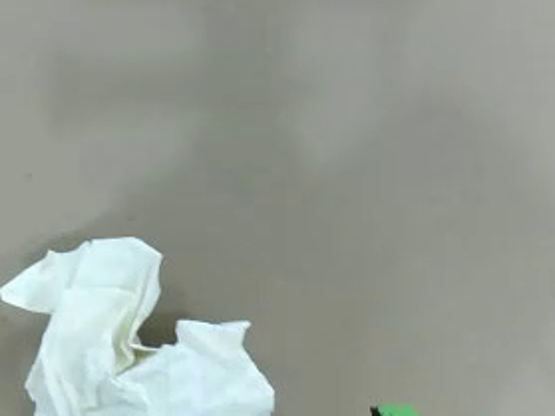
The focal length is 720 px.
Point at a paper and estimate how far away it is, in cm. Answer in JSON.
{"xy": [132, 413], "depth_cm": 15.0}
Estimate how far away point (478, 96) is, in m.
0.16
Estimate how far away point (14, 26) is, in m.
0.16
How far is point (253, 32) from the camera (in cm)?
15.9
